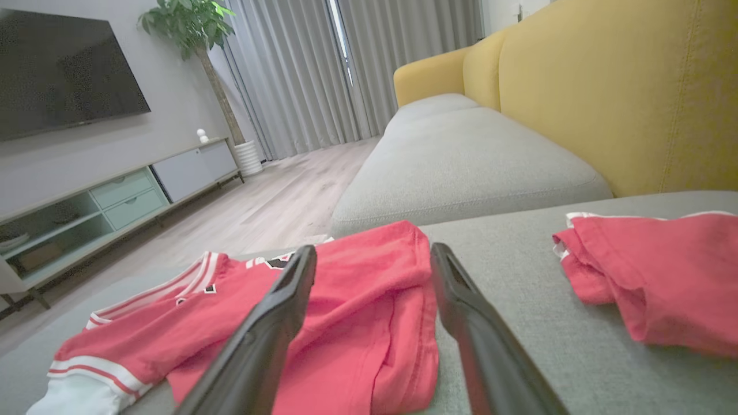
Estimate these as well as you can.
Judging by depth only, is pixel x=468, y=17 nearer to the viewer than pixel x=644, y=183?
no

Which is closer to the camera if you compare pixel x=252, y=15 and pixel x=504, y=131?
pixel x=504, y=131

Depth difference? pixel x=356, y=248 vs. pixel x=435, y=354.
about 136 mm

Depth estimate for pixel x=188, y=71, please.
about 2876 mm

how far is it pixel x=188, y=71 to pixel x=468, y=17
about 2941 mm

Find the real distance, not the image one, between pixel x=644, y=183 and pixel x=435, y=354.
about 520 mm

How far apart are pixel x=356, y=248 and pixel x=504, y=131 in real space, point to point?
about 686 mm

